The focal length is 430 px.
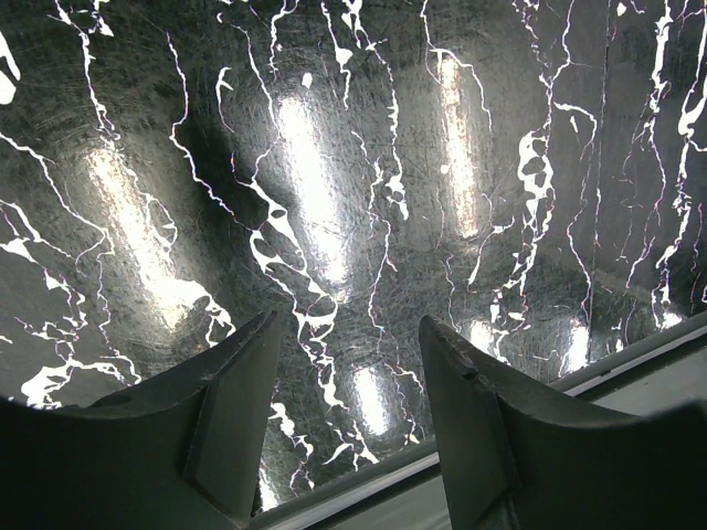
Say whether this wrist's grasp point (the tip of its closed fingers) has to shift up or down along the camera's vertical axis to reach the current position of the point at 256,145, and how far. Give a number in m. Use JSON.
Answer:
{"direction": "up", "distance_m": 0.079}

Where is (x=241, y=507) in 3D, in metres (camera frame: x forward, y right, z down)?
(0.104, -0.028, 0.058)

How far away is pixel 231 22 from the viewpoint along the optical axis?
0.184 metres

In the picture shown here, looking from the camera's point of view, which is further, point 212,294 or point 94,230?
point 212,294

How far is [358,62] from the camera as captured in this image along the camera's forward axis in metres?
0.207

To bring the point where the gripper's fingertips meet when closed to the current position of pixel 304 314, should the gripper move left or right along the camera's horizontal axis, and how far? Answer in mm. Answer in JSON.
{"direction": "left", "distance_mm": 27}

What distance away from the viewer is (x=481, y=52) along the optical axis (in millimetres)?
226

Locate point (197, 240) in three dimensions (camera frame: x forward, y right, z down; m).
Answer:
(0.213, -0.078, -0.014)

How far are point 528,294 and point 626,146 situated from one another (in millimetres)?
117

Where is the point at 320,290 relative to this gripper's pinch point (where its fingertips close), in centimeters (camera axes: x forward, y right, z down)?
(9.7, -1.8, -0.7)

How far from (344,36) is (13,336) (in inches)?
8.27

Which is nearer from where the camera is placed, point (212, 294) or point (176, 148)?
point (176, 148)

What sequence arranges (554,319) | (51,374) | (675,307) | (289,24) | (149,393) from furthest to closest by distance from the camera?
(675,307), (554,319), (51,374), (289,24), (149,393)

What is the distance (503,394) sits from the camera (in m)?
0.080

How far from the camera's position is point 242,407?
0.103 m

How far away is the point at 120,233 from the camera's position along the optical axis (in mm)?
200

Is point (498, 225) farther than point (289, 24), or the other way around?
point (498, 225)

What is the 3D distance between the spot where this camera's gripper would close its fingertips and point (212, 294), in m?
0.106

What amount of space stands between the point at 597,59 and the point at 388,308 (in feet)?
0.631

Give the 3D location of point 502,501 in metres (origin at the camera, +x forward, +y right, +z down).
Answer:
(0.070, 0.024, 0.038)

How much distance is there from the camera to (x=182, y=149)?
19.6cm

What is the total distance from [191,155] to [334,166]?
0.069m

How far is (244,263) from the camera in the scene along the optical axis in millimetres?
225

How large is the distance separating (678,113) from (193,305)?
332mm

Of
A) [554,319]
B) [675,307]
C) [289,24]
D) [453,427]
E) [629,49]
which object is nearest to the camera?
[453,427]

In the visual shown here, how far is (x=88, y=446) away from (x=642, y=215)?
36.1 cm

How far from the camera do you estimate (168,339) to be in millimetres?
226
